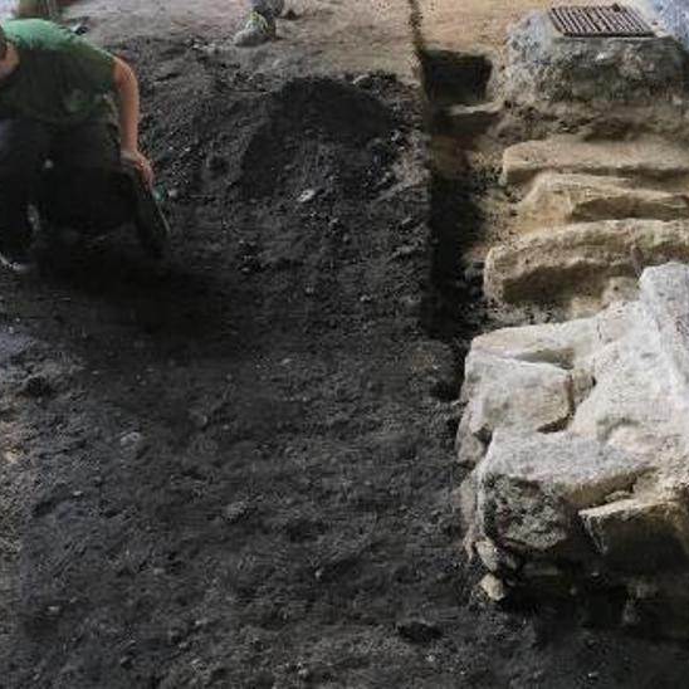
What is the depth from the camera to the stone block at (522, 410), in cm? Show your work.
Edge pixels: (462, 410), (572, 410)
Actual size across the line of sight ≈ 24.7 cm
Size in pixels = 572 - 462 = 110 px
Focal length ≈ 1340 px
Distance from the camera = focal length × actual size / size in pixels = 1340 × 24.7 / 110 = 300.9 cm
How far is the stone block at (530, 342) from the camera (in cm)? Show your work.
Edge pixels: (467, 354), (595, 338)
Actual size across the line of sight ≈ 32.1 cm
Size in pixels = √((595 - 467)² + (354 - 338)²) = 129 px
Distance from the camera = focal length × actual size / size in pixels = 1340 × 32.1 / 129 = 333.4 cm
